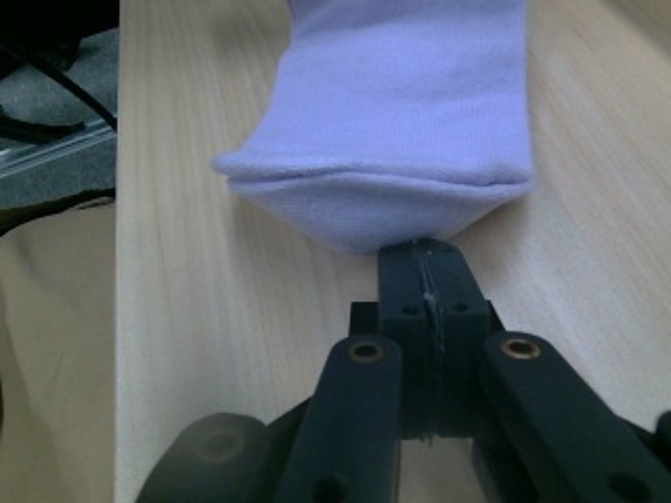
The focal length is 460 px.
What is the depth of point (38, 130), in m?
1.143
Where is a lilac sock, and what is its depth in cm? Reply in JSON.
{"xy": [393, 189], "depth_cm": 9.6}
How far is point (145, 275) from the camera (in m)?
0.135
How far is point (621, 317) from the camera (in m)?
0.107
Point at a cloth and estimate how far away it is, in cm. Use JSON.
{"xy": [22, 279], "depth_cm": 23.8}
